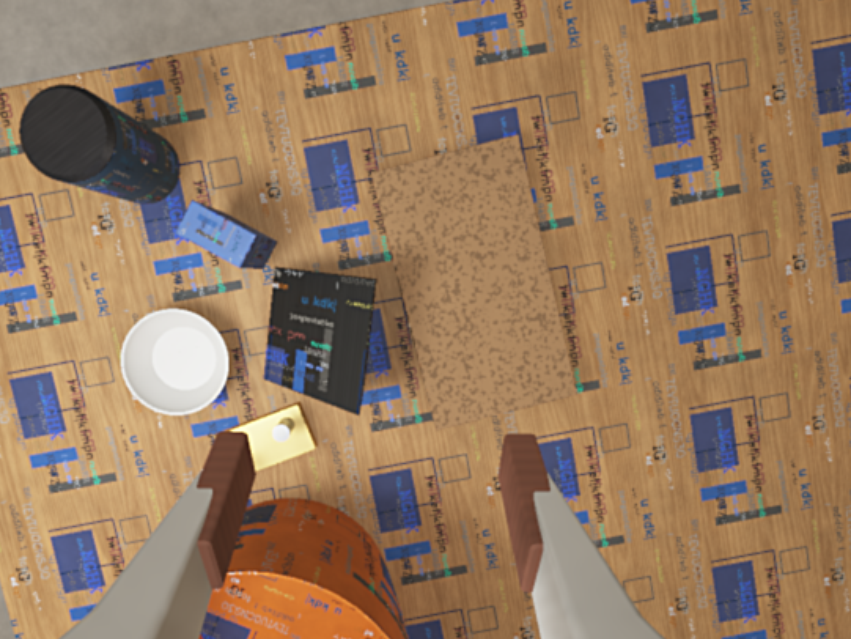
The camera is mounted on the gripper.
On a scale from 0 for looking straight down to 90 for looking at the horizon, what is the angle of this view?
7 degrees.
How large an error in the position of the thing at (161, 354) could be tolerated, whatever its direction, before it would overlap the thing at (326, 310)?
36 mm.
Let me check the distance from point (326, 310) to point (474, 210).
159 mm.
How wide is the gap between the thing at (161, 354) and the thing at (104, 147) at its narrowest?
97 mm.
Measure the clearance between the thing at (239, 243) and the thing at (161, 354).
62 mm.
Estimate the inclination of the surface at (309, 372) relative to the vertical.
47 degrees.
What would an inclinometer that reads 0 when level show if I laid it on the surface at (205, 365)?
2 degrees.
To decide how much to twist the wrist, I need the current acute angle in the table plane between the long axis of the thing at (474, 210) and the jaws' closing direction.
75 degrees.
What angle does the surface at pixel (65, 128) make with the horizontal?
0 degrees.
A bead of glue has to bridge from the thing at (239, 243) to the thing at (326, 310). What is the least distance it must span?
8 mm.
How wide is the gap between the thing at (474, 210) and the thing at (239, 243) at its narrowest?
99 mm.
